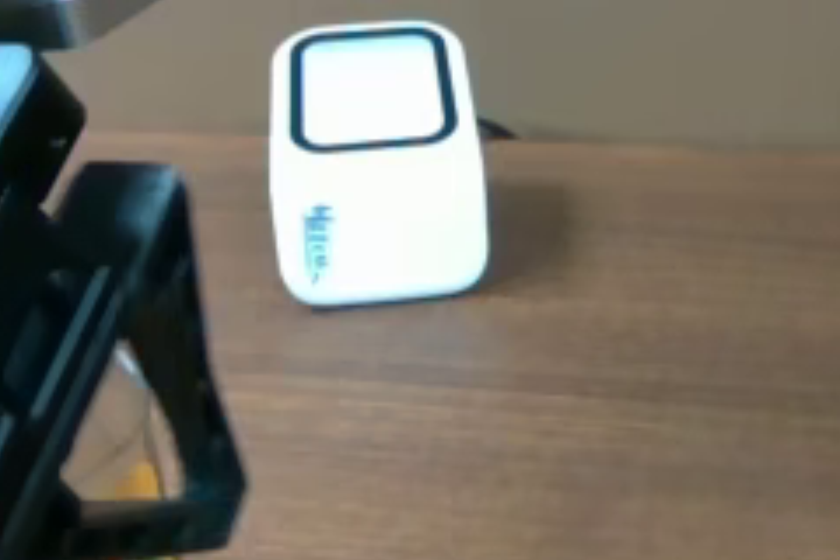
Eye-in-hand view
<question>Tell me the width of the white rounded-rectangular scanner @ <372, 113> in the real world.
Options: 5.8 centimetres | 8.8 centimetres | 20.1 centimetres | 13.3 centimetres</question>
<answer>8.8 centimetres</answer>
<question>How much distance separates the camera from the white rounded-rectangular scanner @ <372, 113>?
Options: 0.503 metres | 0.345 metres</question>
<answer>0.503 metres</answer>
